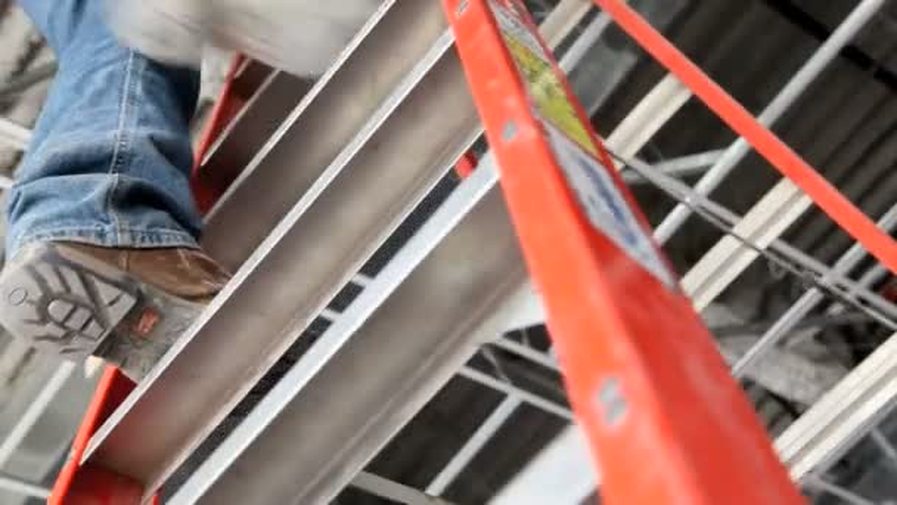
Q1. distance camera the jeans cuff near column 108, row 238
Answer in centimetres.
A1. approx. 150.3 cm

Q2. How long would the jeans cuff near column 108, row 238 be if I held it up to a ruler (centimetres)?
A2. approx. 19.4 cm

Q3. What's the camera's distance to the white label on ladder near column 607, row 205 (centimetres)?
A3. approx. 109.8 cm

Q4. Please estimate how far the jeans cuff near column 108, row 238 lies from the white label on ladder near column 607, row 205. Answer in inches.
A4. approx. 24.7 in

